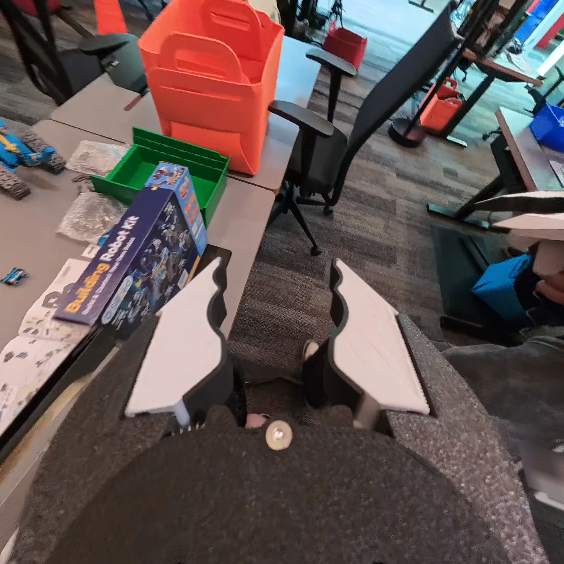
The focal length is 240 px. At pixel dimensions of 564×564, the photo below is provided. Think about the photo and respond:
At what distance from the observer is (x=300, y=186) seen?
1045mm

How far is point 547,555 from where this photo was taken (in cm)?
25.8

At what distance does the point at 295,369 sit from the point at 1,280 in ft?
3.517

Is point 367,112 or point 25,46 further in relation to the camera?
point 25,46

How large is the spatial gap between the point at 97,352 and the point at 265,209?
1.908 ft

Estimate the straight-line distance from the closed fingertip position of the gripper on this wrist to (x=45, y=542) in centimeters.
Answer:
13.3

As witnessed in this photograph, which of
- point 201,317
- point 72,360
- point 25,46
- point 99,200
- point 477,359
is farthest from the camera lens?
point 25,46

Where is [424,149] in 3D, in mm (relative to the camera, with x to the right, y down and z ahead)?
(1457, -1358, 2418)

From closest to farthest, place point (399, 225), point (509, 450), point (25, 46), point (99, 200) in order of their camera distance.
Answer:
point (509, 450), point (99, 200), point (25, 46), point (399, 225)

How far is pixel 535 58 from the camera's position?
13.183 ft

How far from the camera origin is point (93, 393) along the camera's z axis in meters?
0.064

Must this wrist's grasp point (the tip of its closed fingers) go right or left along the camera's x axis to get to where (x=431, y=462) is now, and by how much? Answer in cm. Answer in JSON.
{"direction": "right", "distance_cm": 3.2}

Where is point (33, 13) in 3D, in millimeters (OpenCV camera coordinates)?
(-2260, -2442, 2151)

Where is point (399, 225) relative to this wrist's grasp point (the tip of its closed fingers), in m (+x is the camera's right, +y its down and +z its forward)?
(0.915, -0.429, 1.691)

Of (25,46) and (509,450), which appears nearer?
(509,450)

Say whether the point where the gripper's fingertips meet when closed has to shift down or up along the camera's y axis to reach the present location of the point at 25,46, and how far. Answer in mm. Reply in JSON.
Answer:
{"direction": "up", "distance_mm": 1097}

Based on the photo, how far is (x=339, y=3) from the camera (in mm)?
2788

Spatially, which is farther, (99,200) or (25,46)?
(25,46)

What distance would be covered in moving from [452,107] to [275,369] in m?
3.028

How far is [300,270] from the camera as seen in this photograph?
1.482 metres

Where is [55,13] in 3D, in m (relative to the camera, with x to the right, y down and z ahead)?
(-2.117, -2.510, 2.216)

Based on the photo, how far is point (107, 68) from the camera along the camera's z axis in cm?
86.2

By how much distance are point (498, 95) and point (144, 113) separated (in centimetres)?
504.0

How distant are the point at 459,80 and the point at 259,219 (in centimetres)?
465.4

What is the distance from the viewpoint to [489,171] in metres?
2.481

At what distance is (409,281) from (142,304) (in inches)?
64.60

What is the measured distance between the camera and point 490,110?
3198 mm
